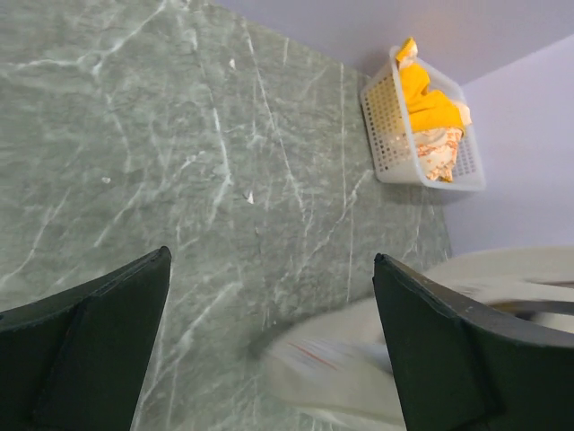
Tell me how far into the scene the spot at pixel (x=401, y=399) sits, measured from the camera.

around 114mm

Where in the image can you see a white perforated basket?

(x=395, y=135)

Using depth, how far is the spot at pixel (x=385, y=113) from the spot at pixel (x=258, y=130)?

around 273mm

